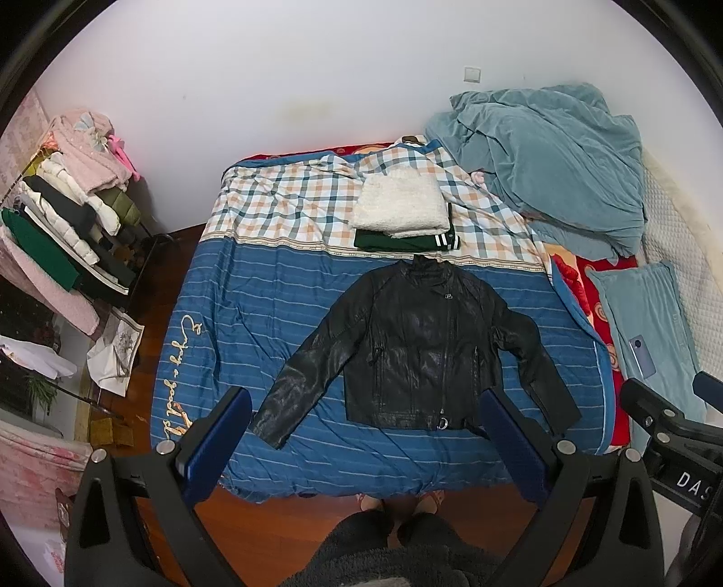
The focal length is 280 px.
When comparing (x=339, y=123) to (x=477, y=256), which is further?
(x=339, y=123)

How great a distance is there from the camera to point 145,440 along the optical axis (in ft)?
3.322

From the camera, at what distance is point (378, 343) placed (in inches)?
24.68

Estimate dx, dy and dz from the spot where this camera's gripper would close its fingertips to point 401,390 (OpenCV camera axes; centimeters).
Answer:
(8.0, 13.8, 43.5)

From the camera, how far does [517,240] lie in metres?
0.772

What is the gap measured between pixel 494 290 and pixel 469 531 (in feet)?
2.868

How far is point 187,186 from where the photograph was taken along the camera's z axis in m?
1.283

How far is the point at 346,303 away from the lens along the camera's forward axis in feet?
2.213

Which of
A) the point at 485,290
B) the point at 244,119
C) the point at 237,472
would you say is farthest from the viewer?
the point at 244,119

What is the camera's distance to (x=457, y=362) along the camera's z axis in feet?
1.943

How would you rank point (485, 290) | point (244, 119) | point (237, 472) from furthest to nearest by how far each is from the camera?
point (244, 119) > point (485, 290) > point (237, 472)

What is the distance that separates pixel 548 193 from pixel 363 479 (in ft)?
3.065

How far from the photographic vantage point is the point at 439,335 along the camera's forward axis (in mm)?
628

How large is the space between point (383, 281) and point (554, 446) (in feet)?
2.160

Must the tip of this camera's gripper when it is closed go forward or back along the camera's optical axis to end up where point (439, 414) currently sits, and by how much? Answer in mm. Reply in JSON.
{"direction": "forward", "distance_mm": 399}

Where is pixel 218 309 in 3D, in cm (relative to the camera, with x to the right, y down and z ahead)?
(-41.1, 0.5, 72.5)

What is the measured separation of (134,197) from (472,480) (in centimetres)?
217.4

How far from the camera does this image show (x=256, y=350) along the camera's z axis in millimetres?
659

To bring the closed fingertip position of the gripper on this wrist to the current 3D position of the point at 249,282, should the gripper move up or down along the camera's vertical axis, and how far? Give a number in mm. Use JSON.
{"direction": "up", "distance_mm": 108}

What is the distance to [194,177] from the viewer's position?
1.239 m

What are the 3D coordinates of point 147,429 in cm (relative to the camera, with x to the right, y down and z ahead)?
(-113.6, 64.2, 104.1)

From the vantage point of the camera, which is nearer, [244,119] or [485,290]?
[485,290]

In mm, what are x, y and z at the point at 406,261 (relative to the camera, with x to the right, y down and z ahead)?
(124, -133, 782)

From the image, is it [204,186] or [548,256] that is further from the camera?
[204,186]

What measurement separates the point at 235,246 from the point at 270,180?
0.393 metres

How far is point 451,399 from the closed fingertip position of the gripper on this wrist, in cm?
48.3

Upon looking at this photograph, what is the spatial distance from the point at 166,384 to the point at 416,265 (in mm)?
752
